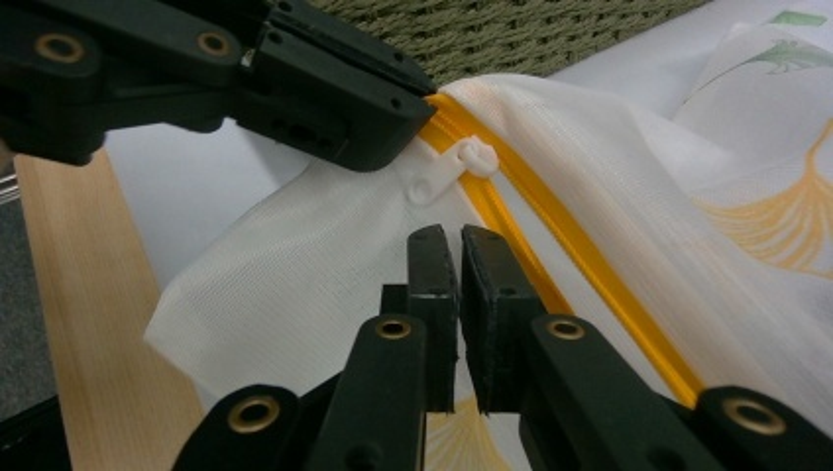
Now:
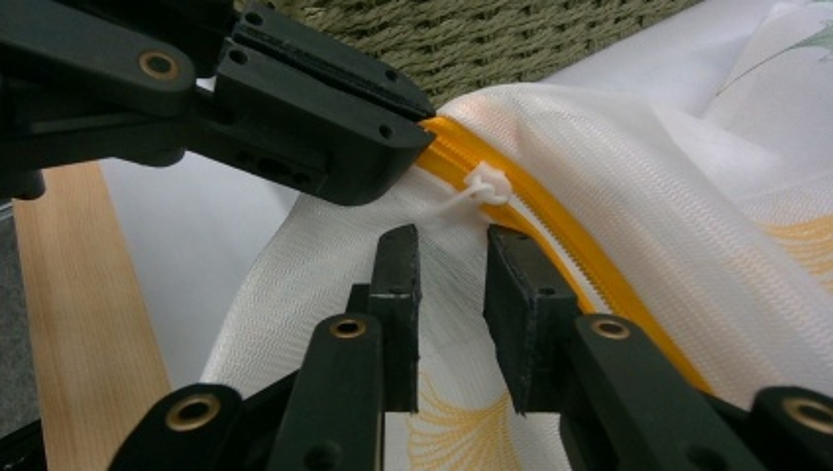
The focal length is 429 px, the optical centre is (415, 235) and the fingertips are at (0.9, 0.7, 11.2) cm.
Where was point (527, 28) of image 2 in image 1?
[513, 40]
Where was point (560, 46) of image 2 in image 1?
[543, 56]
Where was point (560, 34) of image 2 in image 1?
[543, 46]
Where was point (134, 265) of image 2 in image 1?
[145, 251]
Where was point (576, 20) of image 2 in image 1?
[558, 34]
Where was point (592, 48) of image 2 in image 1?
[572, 59]
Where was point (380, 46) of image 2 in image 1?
[379, 31]
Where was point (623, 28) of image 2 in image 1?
[600, 41]
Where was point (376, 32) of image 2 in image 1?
[375, 18]
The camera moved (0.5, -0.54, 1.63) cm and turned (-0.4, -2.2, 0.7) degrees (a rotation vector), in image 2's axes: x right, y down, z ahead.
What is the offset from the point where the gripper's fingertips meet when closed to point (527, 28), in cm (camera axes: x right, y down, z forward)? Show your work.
Same point in image 1: (513, 40)
Lens distortion: small
Corrected for the turn = (513, 40) rotated by (0.4, 2.2, -0.7) degrees = (528, 33)
Shift in y = 33 - 28 = 5 px, too small to triangulate
Estimated depth: about 19.9 cm
Right of the camera = (x - centre x) * depth / focal length = (527 - 415) * 19.9 / 429 = 5.2 cm
Down from the camera = (y - centre y) * depth / focal length = (28 - 235) * 19.9 / 429 = -9.6 cm
Offset = (right, down, depth) - fingertips = (5.2, -9.6, 19.9) - (0.9, 0.7, 11.2) = (4.3, -10.3, 8.7) cm
Between the fingers? no
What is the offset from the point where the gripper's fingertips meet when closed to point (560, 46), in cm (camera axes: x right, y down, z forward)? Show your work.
Same point in image 1: (543, 56)
Lens distortion: small
Corrected for the turn = (543, 56) rotated by (0.4, 2.2, -0.7) degrees = (559, 49)
Shift in y = 49 - 46 = 3 px, too small to triangulate
Estimated depth: about 22.1 cm
Right of the camera: about 7.5 cm
Down from the camera: about -9.9 cm
Offset = (right, down, depth) - fingertips = (7.5, -9.9, 22.1) - (0.9, 0.7, 11.2) = (6.6, -10.6, 10.9) cm
Between the fingers? no
